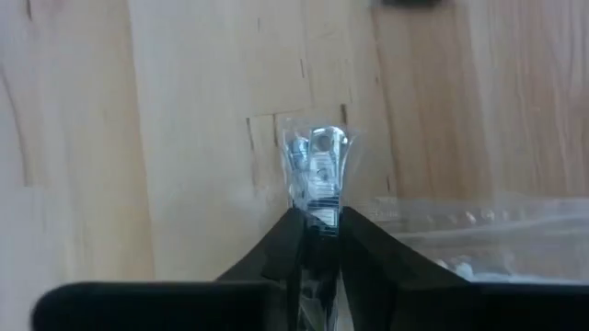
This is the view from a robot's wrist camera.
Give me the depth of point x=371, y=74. Roughly 10.5 cm from the viewpoint.
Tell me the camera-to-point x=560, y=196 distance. Its depth is about 9.9 cm.
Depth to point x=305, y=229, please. Roughly 9.8 cm from the viewpoint.
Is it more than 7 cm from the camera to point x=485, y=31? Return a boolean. true
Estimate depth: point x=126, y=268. It's roughly 11.1 cm from the lens.
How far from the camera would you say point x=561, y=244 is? About 9.9 cm from the camera.
